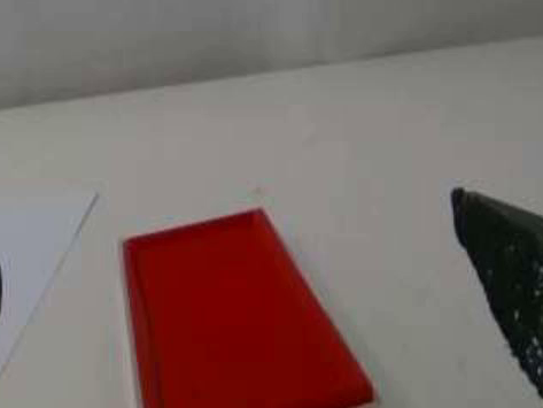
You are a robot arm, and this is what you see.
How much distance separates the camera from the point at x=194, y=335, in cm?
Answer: 23.7
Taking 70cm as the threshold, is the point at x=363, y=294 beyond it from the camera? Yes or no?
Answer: No
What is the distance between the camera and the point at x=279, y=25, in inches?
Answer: 22.3
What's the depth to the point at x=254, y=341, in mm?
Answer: 233
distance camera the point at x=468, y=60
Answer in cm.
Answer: 54.6
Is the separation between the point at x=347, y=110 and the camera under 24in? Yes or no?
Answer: Yes
